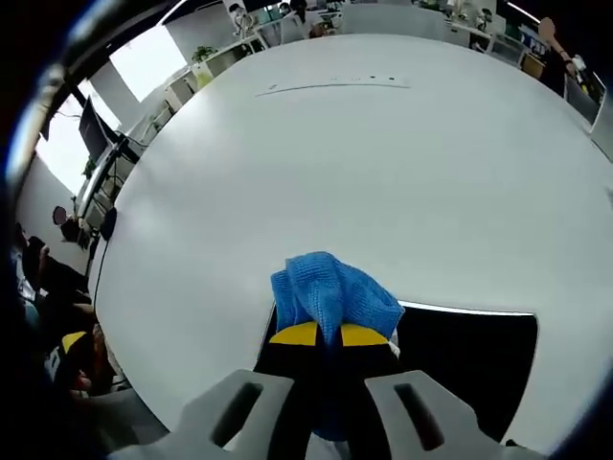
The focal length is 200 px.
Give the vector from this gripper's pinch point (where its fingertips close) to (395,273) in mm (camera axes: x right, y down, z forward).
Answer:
(47, -25, 16)

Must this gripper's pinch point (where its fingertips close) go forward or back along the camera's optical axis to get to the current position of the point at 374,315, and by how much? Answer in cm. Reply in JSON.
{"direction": "back", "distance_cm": 1.9}

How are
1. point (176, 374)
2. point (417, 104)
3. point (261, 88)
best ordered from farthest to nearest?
point (261, 88) > point (417, 104) > point (176, 374)

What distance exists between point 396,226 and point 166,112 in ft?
16.773

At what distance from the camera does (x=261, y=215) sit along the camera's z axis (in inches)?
7.64

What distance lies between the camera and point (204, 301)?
16.8cm

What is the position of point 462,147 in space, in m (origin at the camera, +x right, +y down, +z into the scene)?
(0.171, -0.102, 0.178)

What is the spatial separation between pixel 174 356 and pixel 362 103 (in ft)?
1.318

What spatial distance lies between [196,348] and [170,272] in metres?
0.099

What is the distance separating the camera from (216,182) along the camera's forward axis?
235mm

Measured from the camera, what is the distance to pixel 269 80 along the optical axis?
36.6cm

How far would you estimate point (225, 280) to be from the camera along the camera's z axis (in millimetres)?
173

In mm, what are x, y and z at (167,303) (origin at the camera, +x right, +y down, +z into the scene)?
(-177, 82, 178)

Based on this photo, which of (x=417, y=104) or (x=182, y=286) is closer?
(x=182, y=286)

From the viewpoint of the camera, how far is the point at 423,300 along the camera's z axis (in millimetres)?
128

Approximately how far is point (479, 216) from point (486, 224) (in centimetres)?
1.1

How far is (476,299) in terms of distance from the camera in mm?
116

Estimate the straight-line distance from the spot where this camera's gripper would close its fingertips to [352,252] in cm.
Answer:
5.3

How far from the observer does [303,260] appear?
0.119 m

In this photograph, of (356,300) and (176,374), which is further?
(176,374)

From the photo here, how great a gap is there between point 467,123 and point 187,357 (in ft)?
1.477

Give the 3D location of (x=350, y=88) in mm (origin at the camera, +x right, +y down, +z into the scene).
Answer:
(54, -243, 271)

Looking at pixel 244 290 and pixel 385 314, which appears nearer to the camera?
pixel 385 314

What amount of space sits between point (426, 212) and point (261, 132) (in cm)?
24.0

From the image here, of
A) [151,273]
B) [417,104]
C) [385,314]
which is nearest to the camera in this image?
[385,314]

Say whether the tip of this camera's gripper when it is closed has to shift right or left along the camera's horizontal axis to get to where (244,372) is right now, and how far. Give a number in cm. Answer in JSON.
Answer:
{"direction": "left", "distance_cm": 3.9}

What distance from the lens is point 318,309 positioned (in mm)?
103
